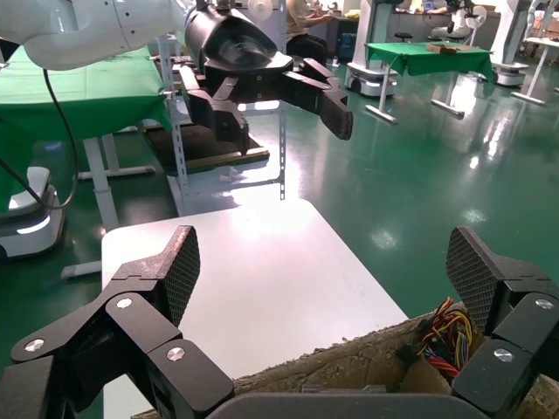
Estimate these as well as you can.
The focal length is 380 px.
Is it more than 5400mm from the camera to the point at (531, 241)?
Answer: nope
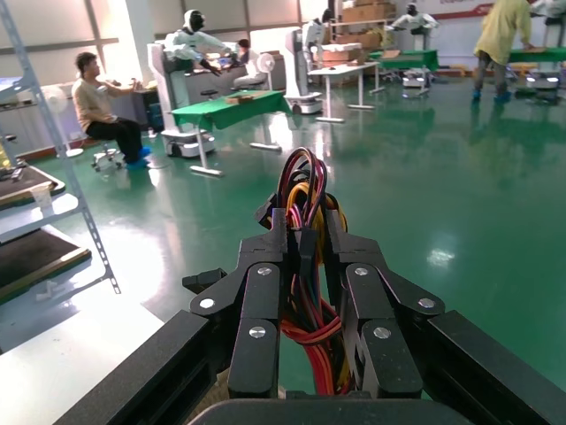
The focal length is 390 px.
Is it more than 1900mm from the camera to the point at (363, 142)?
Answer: yep
